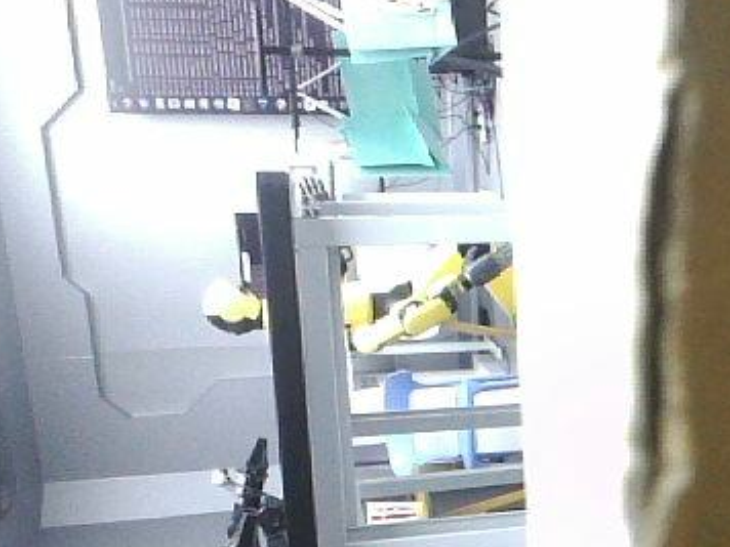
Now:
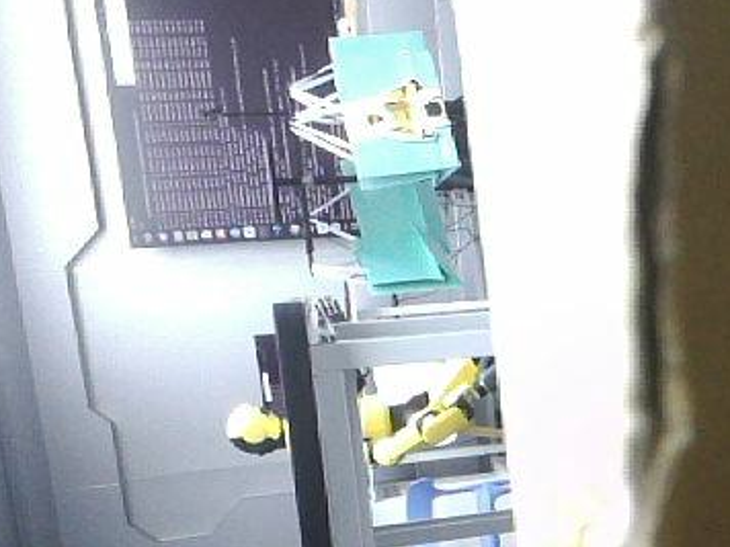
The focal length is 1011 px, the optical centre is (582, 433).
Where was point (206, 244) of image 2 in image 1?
[188, 114]
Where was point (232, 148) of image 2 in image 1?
[219, 13]
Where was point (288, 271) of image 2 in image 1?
[272, 145]
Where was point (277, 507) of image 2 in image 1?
[254, 389]
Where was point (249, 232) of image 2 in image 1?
[233, 104]
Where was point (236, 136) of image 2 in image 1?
[224, 0]
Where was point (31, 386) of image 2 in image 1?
[3, 249]
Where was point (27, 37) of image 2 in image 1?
out of view
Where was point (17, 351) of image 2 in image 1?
out of view
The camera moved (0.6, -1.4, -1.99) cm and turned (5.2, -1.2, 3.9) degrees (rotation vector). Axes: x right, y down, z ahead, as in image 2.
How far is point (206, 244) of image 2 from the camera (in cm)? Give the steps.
In image 1: (188, 114)
Lens distortion: small
With the camera's turn undone = (188, 114) rotated by (-5.2, 1.2, -3.9) degrees = (204, 240)
Shift in y = 240 − 244 = -4 px, too small to triangulate
Depth ≈ 444.1 cm
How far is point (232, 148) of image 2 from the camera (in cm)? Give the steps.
In image 1: (219, 13)
Lens distortion: small
With the camera's turn undone = (219, 13) rotated by (-5.2, 1.2, -3.9) degrees = (230, 143)
Shift in y = 143 − 148 = -5 px, too small to triangulate
Depth ≈ 439.4 cm
